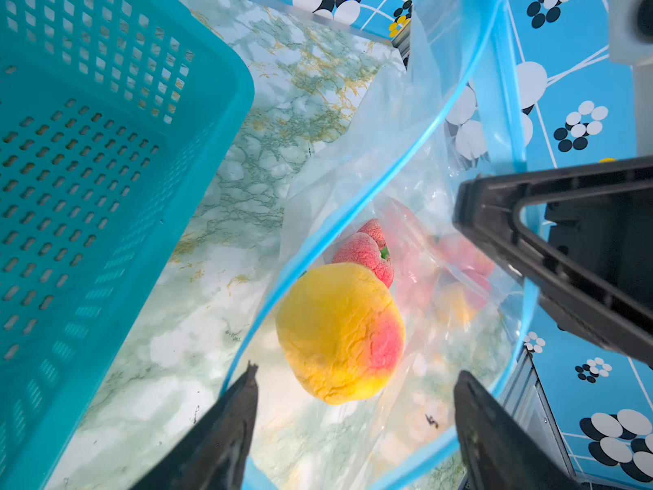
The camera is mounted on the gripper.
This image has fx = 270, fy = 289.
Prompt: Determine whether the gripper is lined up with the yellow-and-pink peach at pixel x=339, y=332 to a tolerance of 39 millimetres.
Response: Yes.

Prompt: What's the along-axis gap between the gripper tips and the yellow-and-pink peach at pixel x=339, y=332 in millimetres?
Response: 37 millimetres.

